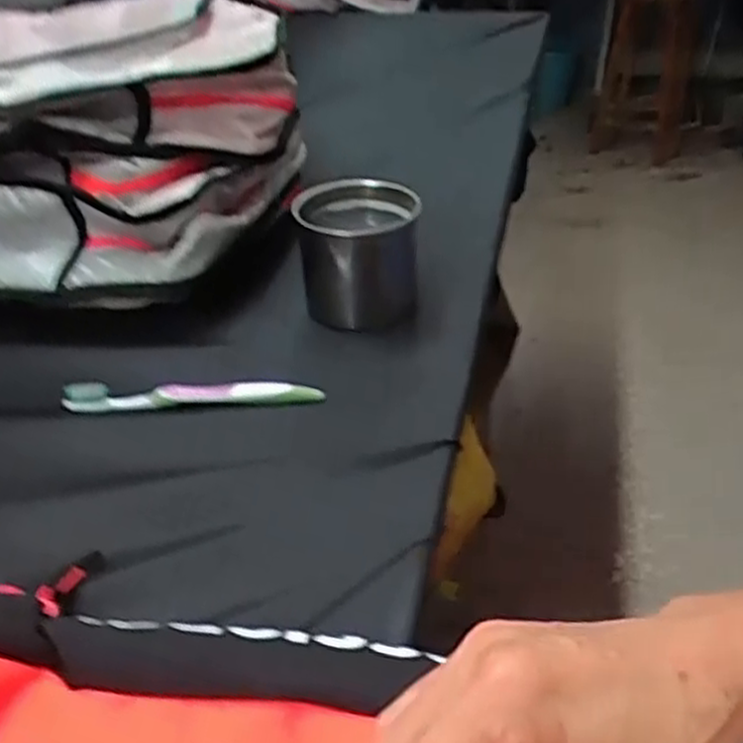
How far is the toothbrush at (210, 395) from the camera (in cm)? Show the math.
Opposite edges: (60, 398), (326, 396)
Real span parallel to the image plane ≈ 19.5 cm
Apparent span = √((326 - 60)² + (398 - 396)²) = 266 px
Focal length ≈ 790 px
Depth = focal length × real span / apparent span = 790 × 19.5 / 266 = 57.9 cm
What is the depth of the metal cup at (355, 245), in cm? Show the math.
Opposite edges: (355, 178), (355, 331)
Real span parallel to the image plane ≈ 13.0 cm
Apparent span = 331 - 178 = 153 px
Depth = focal length × real span / apparent span = 790 × 13.0 / 153 = 67.1 cm
